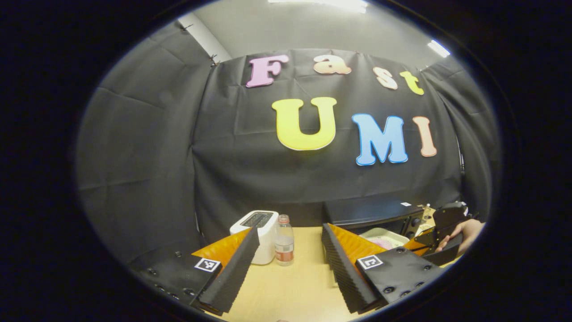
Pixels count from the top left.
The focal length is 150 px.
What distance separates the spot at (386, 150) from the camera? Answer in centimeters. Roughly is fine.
From where the picture was taken, the spot at (386, 150) is about 66 cm away.

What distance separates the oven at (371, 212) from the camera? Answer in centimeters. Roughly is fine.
From where the picture was taken, the oven at (371, 212) is about 40 cm away.

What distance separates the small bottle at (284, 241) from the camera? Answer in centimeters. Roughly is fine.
From where the picture was taken, the small bottle at (284, 241) is about 38 cm away.

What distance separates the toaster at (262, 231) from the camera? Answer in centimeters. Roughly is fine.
From where the picture was taken, the toaster at (262, 231) is about 40 cm away.

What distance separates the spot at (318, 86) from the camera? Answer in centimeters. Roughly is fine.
From where the picture was taken, the spot at (318, 86) is about 74 cm away.

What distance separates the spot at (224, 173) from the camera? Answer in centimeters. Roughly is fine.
From where the picture was taken, the spot at (224, 173) is about 75 cm away.

